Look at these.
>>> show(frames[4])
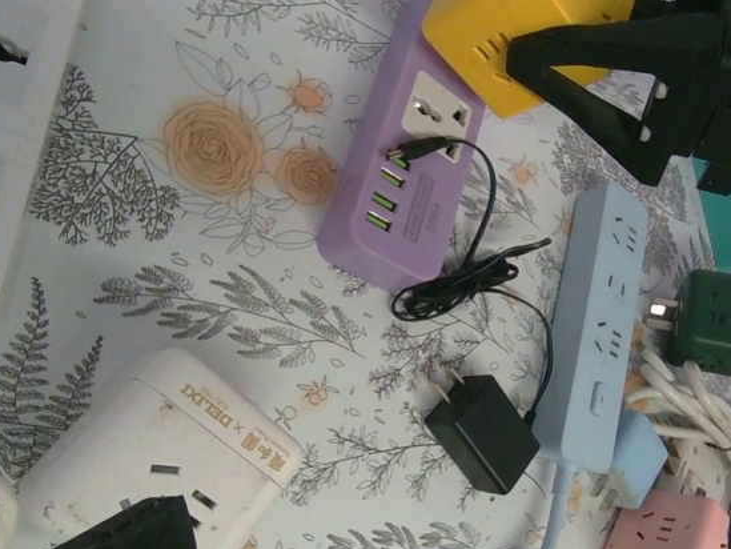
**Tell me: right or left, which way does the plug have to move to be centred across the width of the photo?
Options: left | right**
left

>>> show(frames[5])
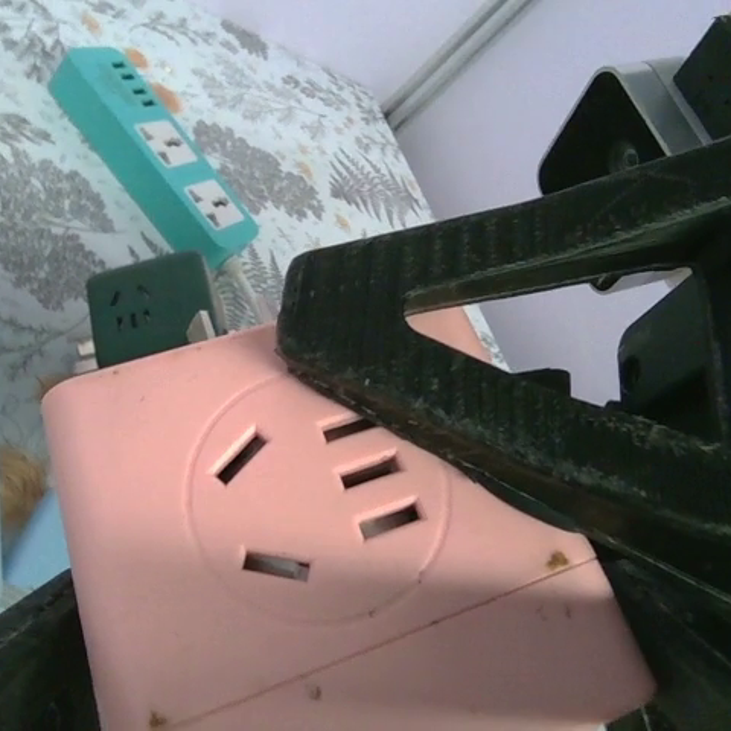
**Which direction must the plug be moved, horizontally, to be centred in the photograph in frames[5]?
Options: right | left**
right

